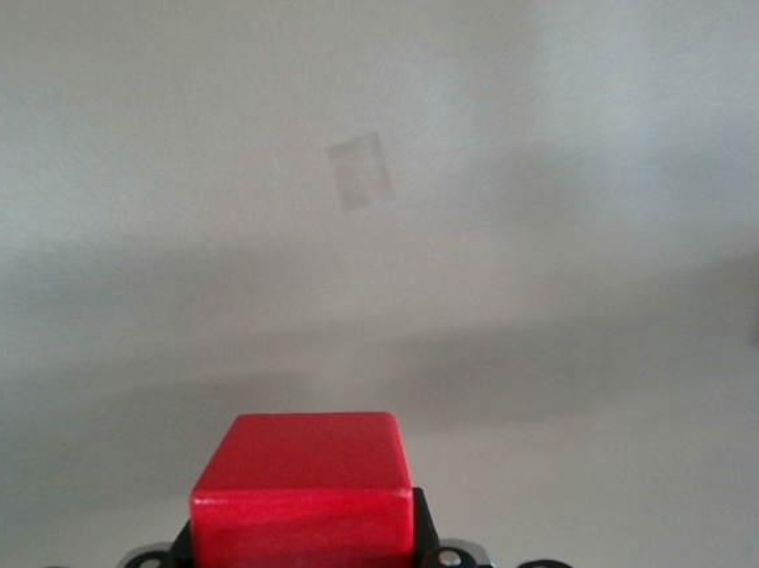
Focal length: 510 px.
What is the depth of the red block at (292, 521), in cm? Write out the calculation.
Actual size ≈ 4.9 cm
Endpoints: (191, 521), (412, 521)
Size in the image = 412 − 191 = 221 px
Depth = focal length × actual size / size in the image = 510 × 4.9 / 221 = 11.3 cm
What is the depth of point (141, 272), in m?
0.229
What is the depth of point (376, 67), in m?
0.217
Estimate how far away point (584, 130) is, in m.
0.229
